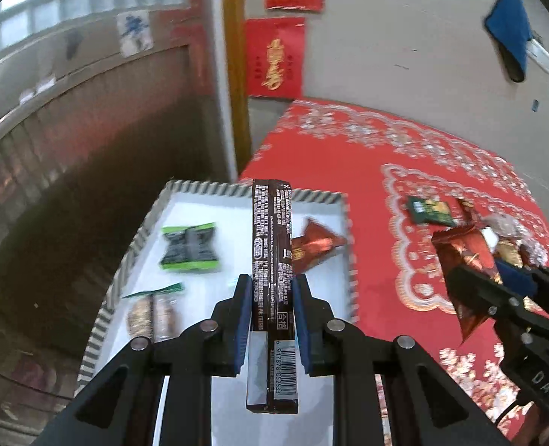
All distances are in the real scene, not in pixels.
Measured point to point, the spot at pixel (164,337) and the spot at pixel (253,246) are 0.12 metres apart.
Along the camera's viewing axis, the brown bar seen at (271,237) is 0.14 metres out.
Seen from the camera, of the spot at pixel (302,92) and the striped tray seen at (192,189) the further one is the spot at pixel (302,92).
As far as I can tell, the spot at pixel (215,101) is 0.60 metres from the camera.
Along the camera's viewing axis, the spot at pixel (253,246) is 0.13 metres out.
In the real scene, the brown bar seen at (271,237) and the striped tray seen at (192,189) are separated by 0.19 metres, point to point.
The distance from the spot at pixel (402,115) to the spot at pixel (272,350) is 0.74 metres.
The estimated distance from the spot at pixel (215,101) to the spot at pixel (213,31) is 0.22 metres.
